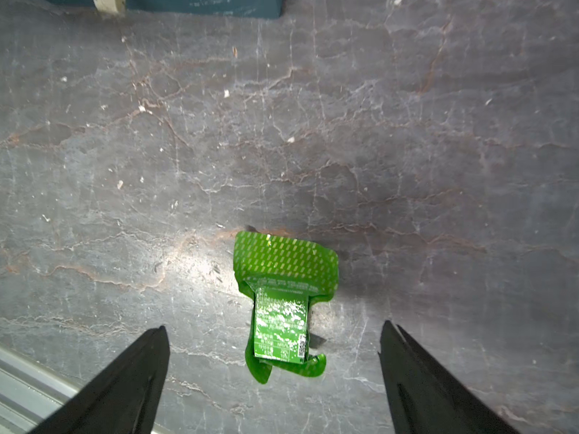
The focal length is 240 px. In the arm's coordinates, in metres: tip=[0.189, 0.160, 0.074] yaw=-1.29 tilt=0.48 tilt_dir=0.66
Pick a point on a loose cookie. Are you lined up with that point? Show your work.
Loose cookie: pixel (281, 301)
Where the gripper would land: (287, 302)
Gap right in the picture: about -0.004 m
Gap up in the picture: about 0.001 m
Picture right, in the arm's axes = (cos(yaw), sin(yaw)) = (cos(-1.29), sin(-1.29)) = (0.277, -0.961)
Picture up, in the arm's axes = (-sin(yaw), cos(yaw)) = (0.961, 0.277)
Move = gap right * picture right + gap up * picture up = -0.004 * (0.277, -0.961) + 0.001 * (0.961, 0.277) = (0.000, 0.004) m
New position = tip + move = (0.189, 0.160) + (0.000, 0.004) = (0.189, 0.164) m
Length of the move = sqrt(0.000^2 + 0.004^2) = 0.004 m
Lined up (within 0.02 m)? 0.004 < 0.02, so yes
